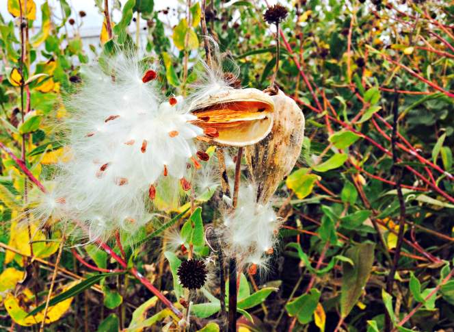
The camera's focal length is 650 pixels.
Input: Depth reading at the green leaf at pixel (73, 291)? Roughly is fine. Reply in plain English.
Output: The green leaf at pixel (73, 291) is at a depth of 55 cm.
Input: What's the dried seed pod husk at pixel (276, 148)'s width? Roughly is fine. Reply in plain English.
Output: To grasp the dried seed pod husk at pixel (276, 148), the gripper must open about 4 cm.
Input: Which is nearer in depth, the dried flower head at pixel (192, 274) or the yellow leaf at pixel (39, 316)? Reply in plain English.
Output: Comparing the dried flower head at pixel (192, 274) with the yellow leaf at pixel (39, 316), the nearer to the camera is the dried flower head.
